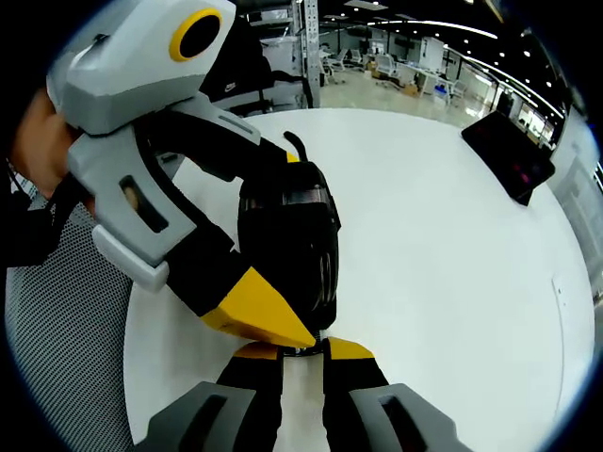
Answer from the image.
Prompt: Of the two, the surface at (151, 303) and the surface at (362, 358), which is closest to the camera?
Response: surface at (362, 358)

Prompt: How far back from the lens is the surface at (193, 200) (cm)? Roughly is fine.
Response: 22

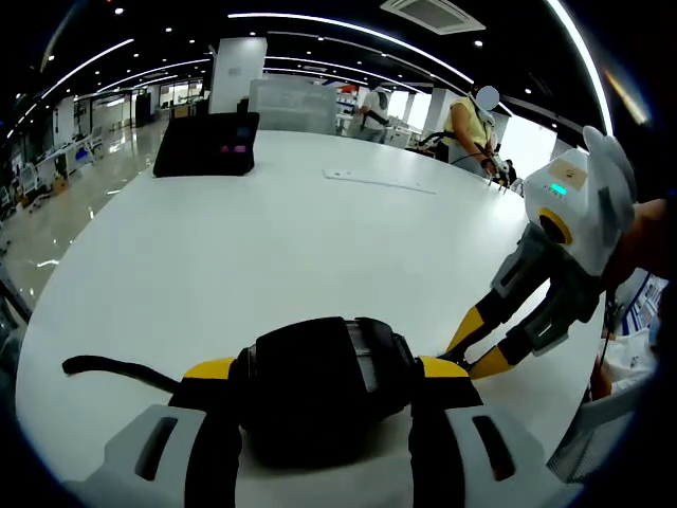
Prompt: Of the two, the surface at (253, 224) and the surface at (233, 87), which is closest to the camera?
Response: surface at (253, 224)

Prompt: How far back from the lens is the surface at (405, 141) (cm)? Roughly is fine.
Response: 318

